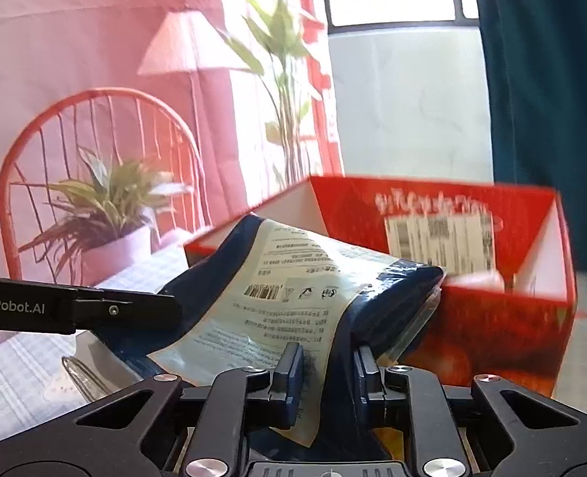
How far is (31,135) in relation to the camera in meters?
0.50

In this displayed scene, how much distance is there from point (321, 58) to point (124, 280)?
0.79 metres

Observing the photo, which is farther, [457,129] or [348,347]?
[457,129]

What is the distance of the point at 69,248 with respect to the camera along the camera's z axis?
577 millimetres

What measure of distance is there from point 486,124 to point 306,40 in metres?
1.29

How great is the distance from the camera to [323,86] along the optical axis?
1065 millimetres

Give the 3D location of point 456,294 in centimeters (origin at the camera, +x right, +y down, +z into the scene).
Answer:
(9.5, 3.2, 22.3)

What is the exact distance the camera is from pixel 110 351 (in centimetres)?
15.4

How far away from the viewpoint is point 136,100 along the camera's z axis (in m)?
0.64

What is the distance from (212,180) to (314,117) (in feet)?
1.25

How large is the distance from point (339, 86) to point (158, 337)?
205.9 cm

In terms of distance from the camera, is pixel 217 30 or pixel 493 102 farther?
pixel 217 30

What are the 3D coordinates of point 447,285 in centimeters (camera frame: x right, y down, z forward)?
(9.0, 2.7, 22.6)

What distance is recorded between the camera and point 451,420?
0.220 feet

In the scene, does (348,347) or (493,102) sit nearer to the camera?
(348,347)

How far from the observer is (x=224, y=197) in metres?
0.85

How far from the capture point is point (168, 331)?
16.9cm

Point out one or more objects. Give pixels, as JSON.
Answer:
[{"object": "bag", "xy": [302, 300]}]
